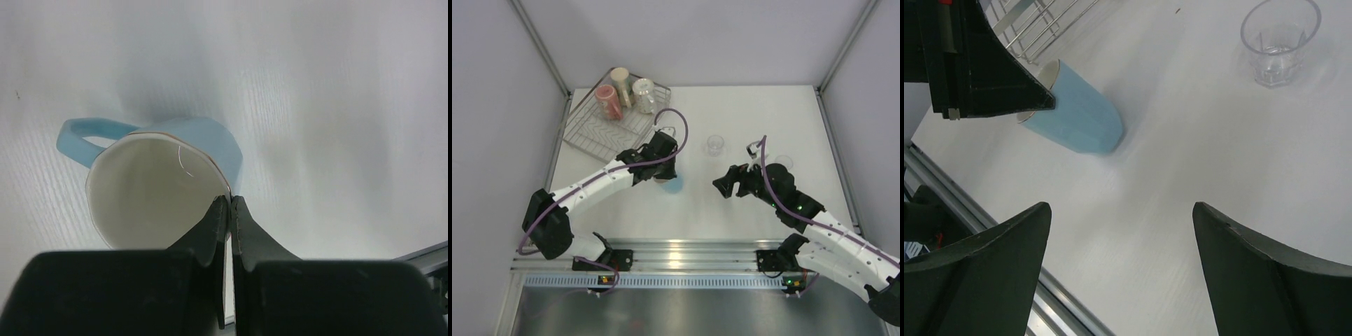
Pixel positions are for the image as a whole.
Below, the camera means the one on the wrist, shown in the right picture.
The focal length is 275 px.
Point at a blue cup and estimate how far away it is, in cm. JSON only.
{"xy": [1079, 119], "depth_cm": 29.8}
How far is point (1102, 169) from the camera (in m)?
0.367
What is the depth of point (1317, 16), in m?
0.233
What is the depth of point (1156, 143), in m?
0.343
